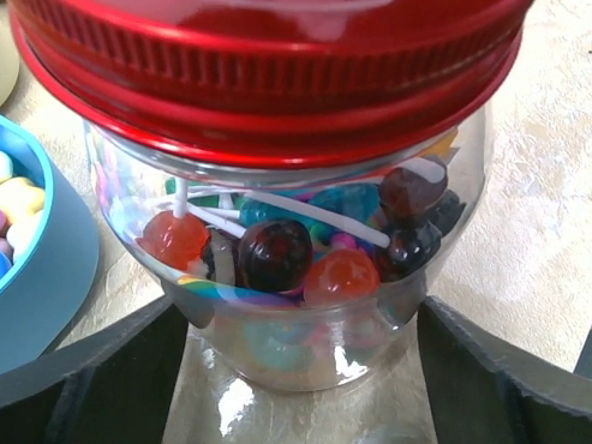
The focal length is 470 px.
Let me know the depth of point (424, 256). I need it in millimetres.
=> 81 mm
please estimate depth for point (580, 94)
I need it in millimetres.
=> 205 mm
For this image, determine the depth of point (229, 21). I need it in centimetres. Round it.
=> 5 cm
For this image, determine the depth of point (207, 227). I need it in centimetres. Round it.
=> 8 cm
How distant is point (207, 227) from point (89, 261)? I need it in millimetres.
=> 102 mm
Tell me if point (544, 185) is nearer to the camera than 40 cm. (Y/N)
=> Y
